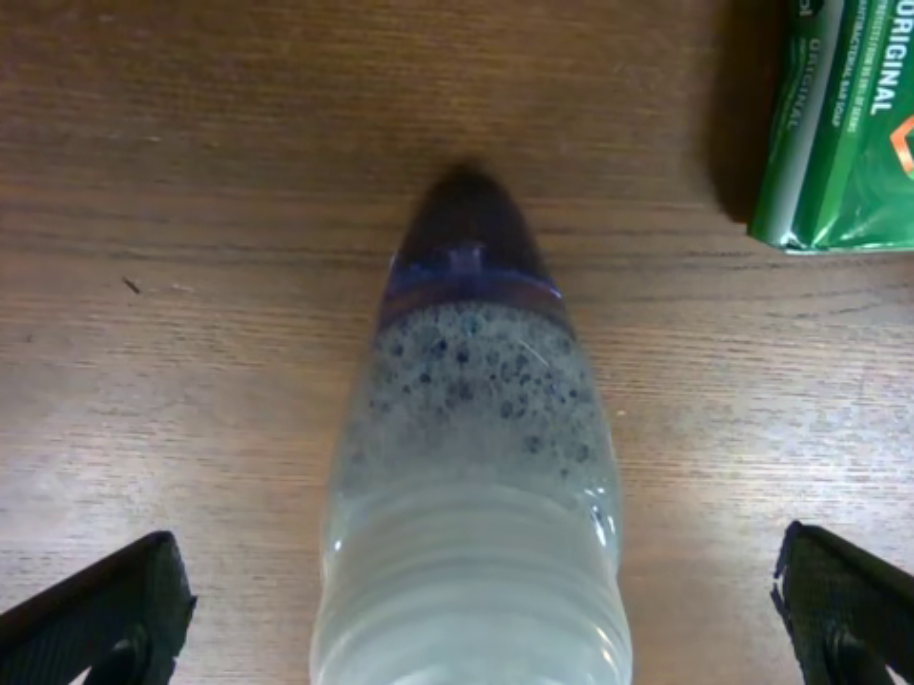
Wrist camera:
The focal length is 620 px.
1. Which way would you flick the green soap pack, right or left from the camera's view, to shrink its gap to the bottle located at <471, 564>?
left
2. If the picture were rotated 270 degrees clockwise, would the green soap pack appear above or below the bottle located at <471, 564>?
above
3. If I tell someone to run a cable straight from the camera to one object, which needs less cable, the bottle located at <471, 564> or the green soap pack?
the bottle
